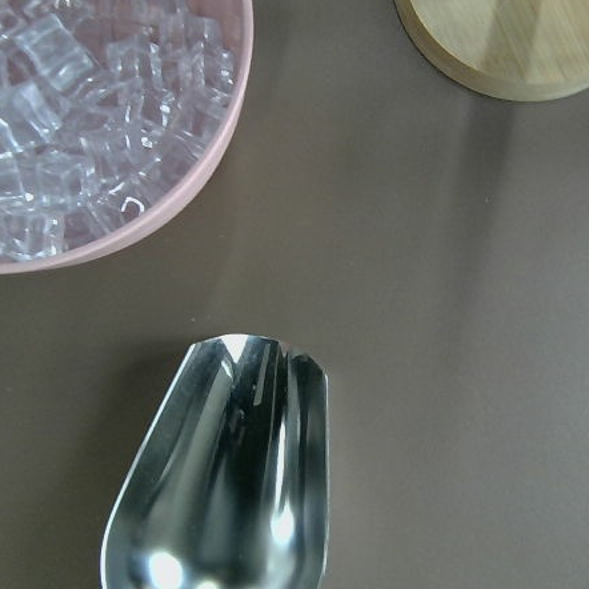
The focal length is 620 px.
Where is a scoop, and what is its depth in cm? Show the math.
Location: (227, 481)
Opposite edges: (133, 461), (328, 461)
Size in the image = 328 - 133 = 195 px
True size ≈ 9.2 cm
Distance from the camera = focal length × true size / size in the image = 620 × 9.2 / 195 = 29.3 cm
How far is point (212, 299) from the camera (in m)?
0.327
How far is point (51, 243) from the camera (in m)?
0.258
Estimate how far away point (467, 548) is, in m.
0.308
